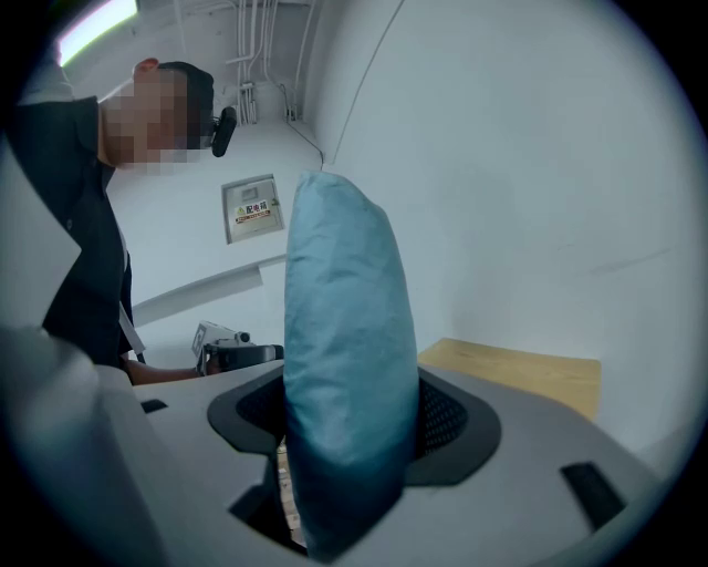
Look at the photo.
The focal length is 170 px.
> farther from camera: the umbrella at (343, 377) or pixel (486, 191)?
pixel (486, 191)
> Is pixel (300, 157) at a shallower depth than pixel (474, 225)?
no
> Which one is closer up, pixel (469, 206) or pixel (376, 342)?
pixel (376, 342)
